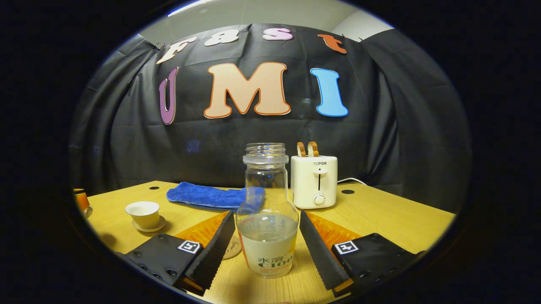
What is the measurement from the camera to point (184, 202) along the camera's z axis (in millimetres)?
330

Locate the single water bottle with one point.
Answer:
[266, 219]

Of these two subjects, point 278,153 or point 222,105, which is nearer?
point 278,153

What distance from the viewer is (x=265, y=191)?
0.11 metres

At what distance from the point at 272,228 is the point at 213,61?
31.12 inches

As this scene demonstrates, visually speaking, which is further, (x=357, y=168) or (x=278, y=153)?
(x=357, y=168)

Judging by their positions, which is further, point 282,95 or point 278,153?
point 282,95

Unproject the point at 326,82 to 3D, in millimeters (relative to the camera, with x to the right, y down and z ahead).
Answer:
(268, -397, 518)

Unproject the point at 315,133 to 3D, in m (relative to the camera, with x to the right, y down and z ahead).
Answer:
(0.190, -0.104, 0.538)

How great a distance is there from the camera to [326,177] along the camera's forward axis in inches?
12.88

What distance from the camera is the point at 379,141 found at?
519 mm

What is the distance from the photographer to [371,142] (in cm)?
53.6

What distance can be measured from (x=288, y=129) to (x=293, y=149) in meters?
0.09

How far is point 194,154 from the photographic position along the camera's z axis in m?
0.55

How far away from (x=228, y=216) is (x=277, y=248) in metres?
0.06

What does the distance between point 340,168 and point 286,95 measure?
438mm

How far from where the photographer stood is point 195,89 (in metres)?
0.50

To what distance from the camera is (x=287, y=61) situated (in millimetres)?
508
